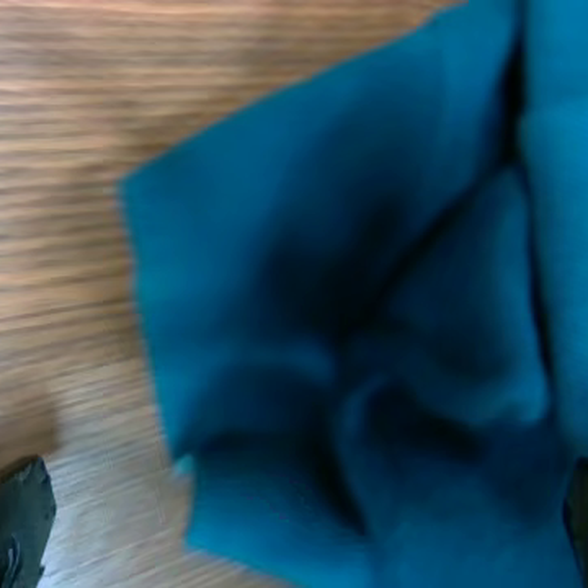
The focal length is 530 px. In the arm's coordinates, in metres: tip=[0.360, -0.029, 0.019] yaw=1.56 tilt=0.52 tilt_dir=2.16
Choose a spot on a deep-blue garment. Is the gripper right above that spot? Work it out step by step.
Deep-blue garment: at (487, 247)
Spot straight below the gripper: (278, 450)
Error right in the image ≈ 0.042 m
Error up in the image ≈ 0.040 m
Image right, in the arm's axes = (cos(yaw), sin(yaw)) = (cos(1.56), sin(1.56)) = (0.011, 1.000)
Image up, in the arm's axes = (-sin(yaw), cos(yaw)) = (-1.000, 0.011)
Move = error right · image right + error up · image up = 0.042 · (0.011, 1.000) + 0.040 · (-1.000, 0.011) = (-0.040, 0.042) m
New position = tip + move = (0.360, -0.029) + (-0.040, 0.042) = (0.320, 0.013) m
Length of the move = √((-0.040)² + 0.042²) = 0.058 m
Lined up (within 0.02 m)? 0.058 ≥ 0.02, so no
